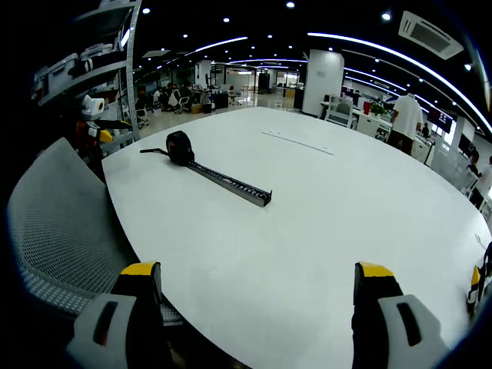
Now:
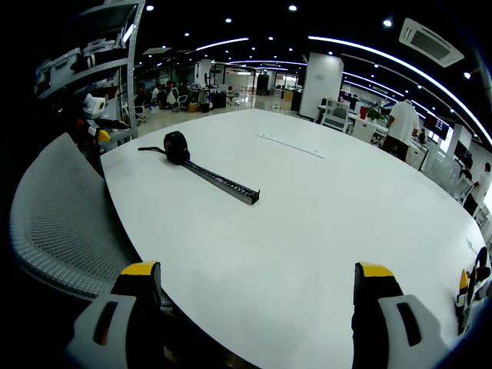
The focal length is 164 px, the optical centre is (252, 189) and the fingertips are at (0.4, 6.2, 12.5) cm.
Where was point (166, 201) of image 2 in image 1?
[170, 205]
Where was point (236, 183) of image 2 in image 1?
[245, 184]
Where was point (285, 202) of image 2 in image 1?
[297, 202]
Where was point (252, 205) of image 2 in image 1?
[263, 207]
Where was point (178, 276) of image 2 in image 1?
[181, 279]
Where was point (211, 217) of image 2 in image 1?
[220, 222]
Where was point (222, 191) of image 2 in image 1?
[230, 192]
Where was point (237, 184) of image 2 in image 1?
[246, 184]
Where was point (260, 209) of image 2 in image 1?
[271, 210]
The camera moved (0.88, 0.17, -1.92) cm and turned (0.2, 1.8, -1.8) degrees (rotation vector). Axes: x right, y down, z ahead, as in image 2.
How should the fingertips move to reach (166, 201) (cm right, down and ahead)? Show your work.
Same point in image 1: (170, 205)
Lens distortion: small
Without the rotation = (170, 205) rotated by (-0.2, -1.8, 1.8) degrees = (163, 203)
Parallax in x = 163 − 166 = -3 px, too small to triangulate
Depth by eye ≈ 31.3 cm
Right of the camera ≈ -18.3 cm
Down from the camera ≈ 2.7 cm
From the fingertips = (right, down, depth) − fingertips = (-18.3, 2.7, 31.3) − (0.4, 6.2, 12.5) = (-18.7, -3.5, 18.8) cm
Between the fingers? no
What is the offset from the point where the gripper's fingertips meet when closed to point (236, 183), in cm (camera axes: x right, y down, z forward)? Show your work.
Same point in image 1: (245, 184)
Lens distortion: small
Without the rotation = (245, 184) rotated by (-0.2, -1.8, 1.8) degrees = (240, 184)
Parallax in x = 240 − 236 = 4 px, too small to triangulate
Depth by eye ≈ 36.1 cm
Right of the camera = (x − centre x) × depth ÷ focal length = (236 − 252) × 36.1 ÷ 164 = -3.5 cm
Down from the camera = (y − centre y) × depth ÷ focal length = (183 − 189) × 36.1 ÷ 164 = -1.3 cm
From the fingertips = (right, down, depth) − fingertips = (-3.5, -1.3, 36.1) − (0.4, 6.2, 12.5) = (-3.9, -7.5, 23.6) cm
Between the fingers? no
